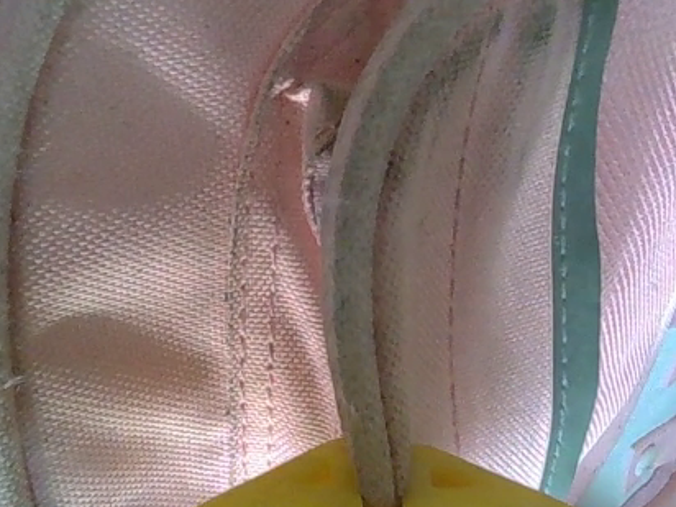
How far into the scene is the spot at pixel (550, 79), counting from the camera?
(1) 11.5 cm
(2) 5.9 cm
(1)
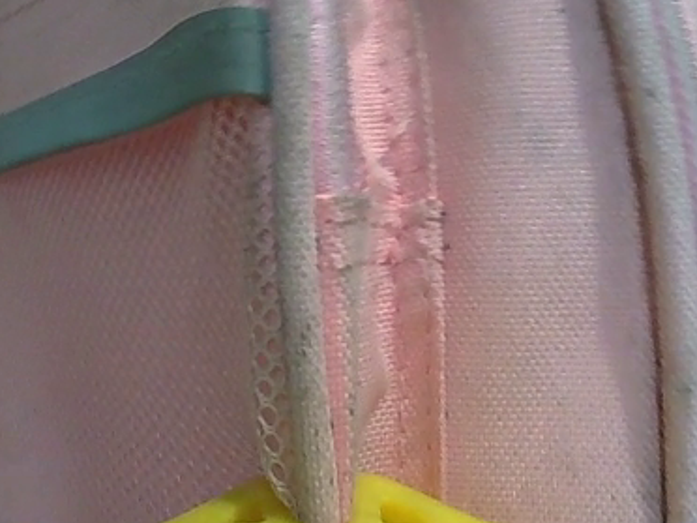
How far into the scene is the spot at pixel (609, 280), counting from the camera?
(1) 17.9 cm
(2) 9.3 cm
(2)
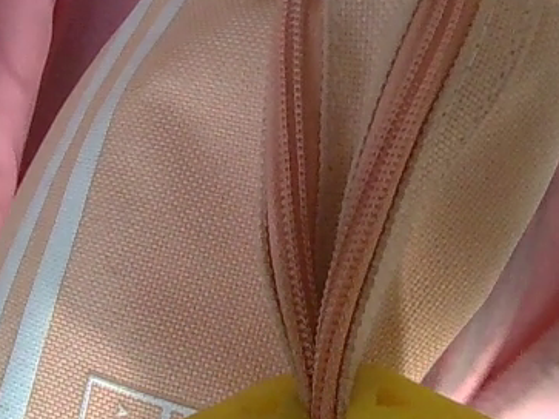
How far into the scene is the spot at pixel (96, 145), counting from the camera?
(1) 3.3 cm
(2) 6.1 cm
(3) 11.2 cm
(3)
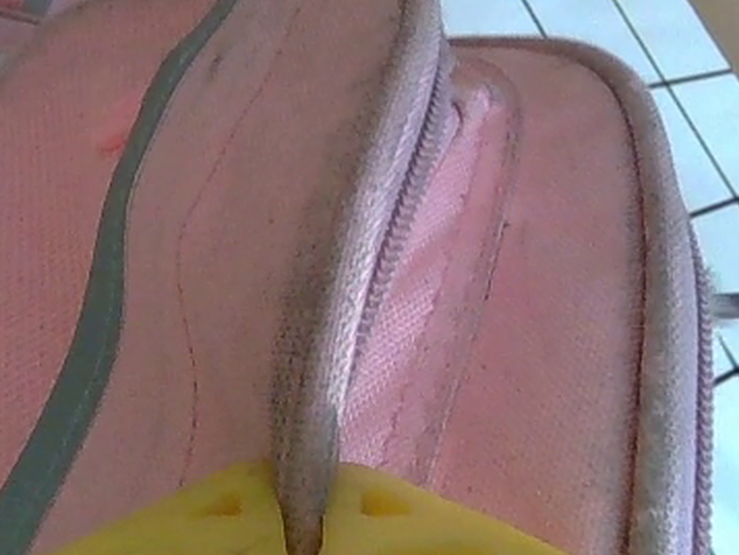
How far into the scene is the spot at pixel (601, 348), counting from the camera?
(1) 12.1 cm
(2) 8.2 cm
(1)
